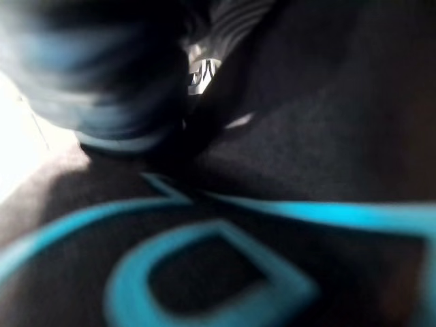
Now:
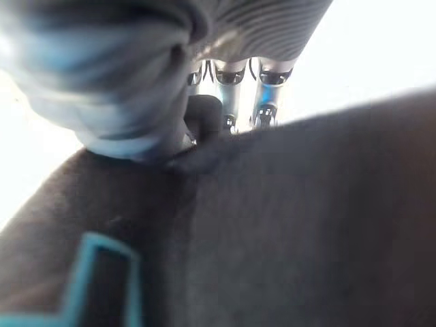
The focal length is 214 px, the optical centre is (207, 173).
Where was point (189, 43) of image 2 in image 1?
on the gripper
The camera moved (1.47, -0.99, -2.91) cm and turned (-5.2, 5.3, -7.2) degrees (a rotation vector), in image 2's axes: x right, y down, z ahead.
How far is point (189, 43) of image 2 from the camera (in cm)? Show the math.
Match in image 1: it moves with the camera, so can't triangulate
Depth ≈ 7.5 cm
